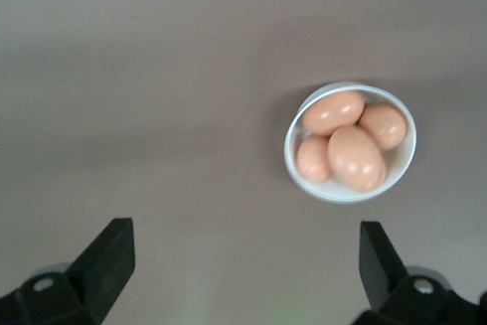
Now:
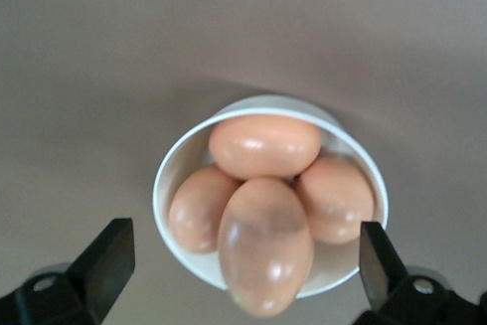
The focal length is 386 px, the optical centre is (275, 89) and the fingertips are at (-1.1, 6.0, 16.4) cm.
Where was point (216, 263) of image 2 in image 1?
[335, 181]
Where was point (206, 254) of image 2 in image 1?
[328, 179]
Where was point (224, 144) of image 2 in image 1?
[311, 121]
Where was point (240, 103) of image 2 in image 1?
[310, 97]
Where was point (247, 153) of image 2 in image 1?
[326, 120]
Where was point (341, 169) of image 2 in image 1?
[380, 109]
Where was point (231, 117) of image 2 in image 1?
[309, 106]
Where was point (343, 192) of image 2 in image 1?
[385, 119]
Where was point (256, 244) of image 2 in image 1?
[352, 161]
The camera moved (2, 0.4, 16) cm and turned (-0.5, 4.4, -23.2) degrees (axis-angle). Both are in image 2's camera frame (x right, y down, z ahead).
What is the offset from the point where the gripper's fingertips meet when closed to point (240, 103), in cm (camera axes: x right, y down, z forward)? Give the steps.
Match in image 1: (310, 97)
Lens distortion: small
Corrected for the turn = (310, 97) rotated by (0.5, -4.4, 23.2) degrees = (276, 101)
Parallax in x = 276 − 240 = 36 px
Pixels from centre = 276 − 275 = 1 px
Depth = (focal length × move right − pixels from centre × move ahead) ÷ parallax = (386 × 2 − 1 × 16) ÷ 36 = (772 − 16) ÷ 36 = 756 ÷ 36 = 21.0 cm
Right of the camera = (x − centre x) × depth ÷ focal length = (240 − 275) × 21.0 ÷ 386 = -1.9 cm
Down from the camera = (y − centre y) × depth ÷ focal length = (103 − 89) × 21.0 ÷ 386 = 0.8 cm
From the fingertips = (right, down, depth) − fingertips = (-1.9, 0.8, 21.0) − (-1.1, 6.0, 16.4) = (-0.8, -5.2, 4.6) cm
Would closing now pinch that exact spot? no
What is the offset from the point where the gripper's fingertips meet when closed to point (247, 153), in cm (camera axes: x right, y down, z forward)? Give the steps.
Match in image 1: (326, 120)
Lens distortion: small
Corrected for the turn = (326, 120) rotated by (0.5, -4.4, 23.2) degrees = (281, 128)
Parallax in x = 281 − 247 = 34 px
Pixels from centre = 281 − 275 = 6 px
Depth = (focal length × move right − pixels from centre × move ahead) ÷ parallax = (386 × 2 − 6 × 16) ÷ 34 = (772 − 96) ÷ 34 = 676 ÷ 34 = 19.9 cm
Right of the camera = (x − centre x) × depth ÷ focal length = (247 − 275) × 19.9 ÷ 386 = -1.4 cm
Down from the camera = (y − centre y) × depth ÷ focal length = (153 − 89) × 19.9 ÷ 386 = 3.3 cm
From the fingertips = (right, down, depth) − fingertips = (-1.4, 3.3, 19.9) − (-1.1, 6.0, 16.4) = (-0.3, -2.7, 3.5) cm
Would closing now pinch that exact spot? no
